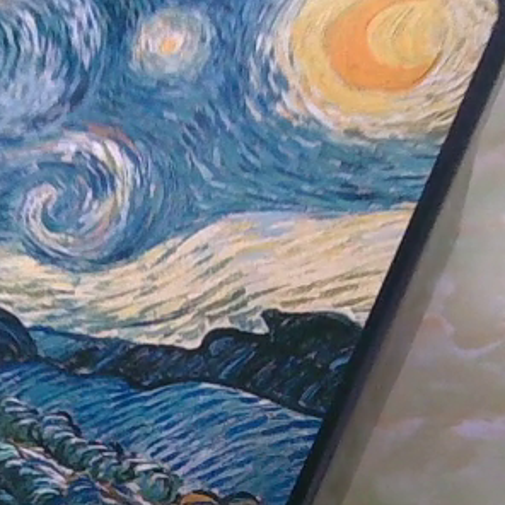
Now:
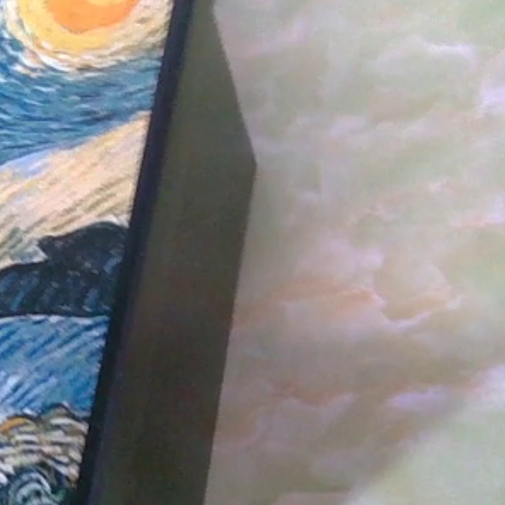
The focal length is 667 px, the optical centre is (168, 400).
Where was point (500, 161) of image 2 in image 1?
out of view
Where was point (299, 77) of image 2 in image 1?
hidden
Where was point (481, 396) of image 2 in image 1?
out of view
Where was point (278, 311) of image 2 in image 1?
hidden
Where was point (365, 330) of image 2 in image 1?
[435, 356]
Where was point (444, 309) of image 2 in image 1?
out of view
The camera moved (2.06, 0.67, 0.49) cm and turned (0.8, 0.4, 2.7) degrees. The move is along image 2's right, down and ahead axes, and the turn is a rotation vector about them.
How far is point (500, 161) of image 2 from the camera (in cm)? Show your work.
In image 1: out of view, so can't triangulate
Estimated depth ≈ 20.1 cm
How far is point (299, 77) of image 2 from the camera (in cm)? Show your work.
In image 1: hidden, so can't triangulate
Estimated depth ≈ 23.2 cm
